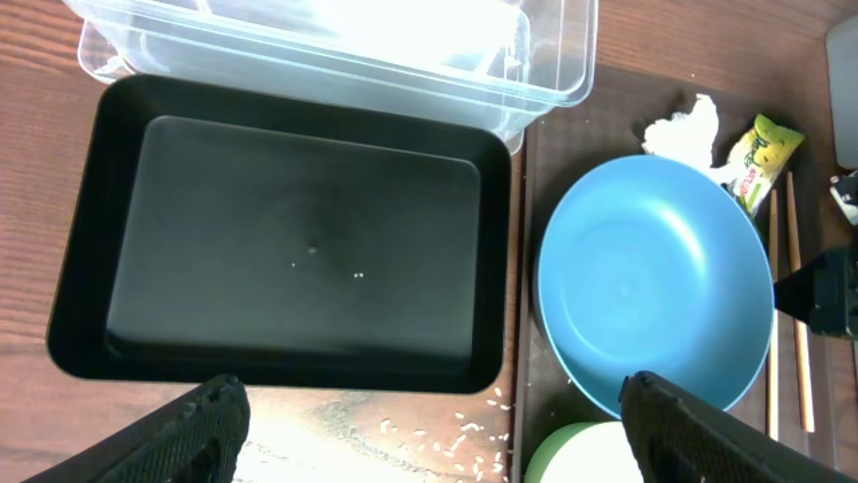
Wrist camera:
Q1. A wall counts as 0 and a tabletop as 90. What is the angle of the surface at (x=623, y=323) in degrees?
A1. about 89 degrees

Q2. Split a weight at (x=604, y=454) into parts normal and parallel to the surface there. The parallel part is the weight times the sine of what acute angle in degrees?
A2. about 14 degrees

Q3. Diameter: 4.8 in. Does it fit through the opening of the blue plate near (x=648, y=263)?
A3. yes

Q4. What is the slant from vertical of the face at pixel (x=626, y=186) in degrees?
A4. about 37 degrees

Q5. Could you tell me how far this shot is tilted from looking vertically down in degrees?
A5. about 15 degrees

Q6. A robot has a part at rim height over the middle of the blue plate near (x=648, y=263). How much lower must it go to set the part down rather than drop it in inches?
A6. about 1.7 in

